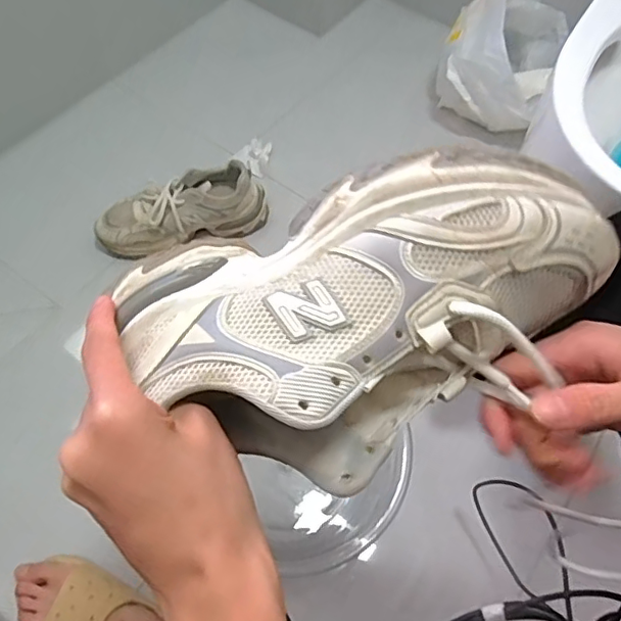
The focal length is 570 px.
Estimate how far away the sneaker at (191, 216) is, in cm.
96.7
